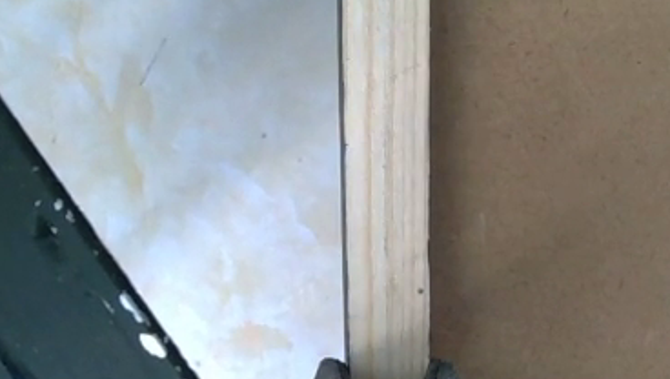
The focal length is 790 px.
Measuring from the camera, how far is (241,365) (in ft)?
0.97

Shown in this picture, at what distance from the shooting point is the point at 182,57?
11.48 inches

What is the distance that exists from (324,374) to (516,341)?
5.7 centimetres

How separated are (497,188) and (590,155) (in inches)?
0.82

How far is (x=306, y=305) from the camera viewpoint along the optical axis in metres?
0.28

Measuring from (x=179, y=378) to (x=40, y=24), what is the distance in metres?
0.14

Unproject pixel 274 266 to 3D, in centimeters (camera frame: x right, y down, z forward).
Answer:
(-2.1, 2.8, 28.7)

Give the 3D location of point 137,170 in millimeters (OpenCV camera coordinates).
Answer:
(-72, -6, 301)

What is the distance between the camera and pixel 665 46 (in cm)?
16.2

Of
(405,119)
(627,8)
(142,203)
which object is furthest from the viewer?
(142,203)

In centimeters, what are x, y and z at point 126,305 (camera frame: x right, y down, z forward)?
(-7.9, 4.5, 30.7)

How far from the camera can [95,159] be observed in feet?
1.01

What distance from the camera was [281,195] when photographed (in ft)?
0.93

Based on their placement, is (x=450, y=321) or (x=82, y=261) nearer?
(x=450, y=321)

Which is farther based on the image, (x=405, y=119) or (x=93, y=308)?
(x=93, y=308)

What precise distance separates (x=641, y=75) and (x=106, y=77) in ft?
0.67

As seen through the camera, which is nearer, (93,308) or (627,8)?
(627,8)

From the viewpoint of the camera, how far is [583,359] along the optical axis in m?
0.17

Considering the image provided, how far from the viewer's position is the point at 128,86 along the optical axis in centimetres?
29.9

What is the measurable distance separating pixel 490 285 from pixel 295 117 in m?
0.13

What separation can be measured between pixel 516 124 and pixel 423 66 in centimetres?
4.6

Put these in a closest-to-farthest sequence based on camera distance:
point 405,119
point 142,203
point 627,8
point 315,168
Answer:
point 405,119
point 627,8
point 315,168
point 142,203

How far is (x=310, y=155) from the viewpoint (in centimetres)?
27.9
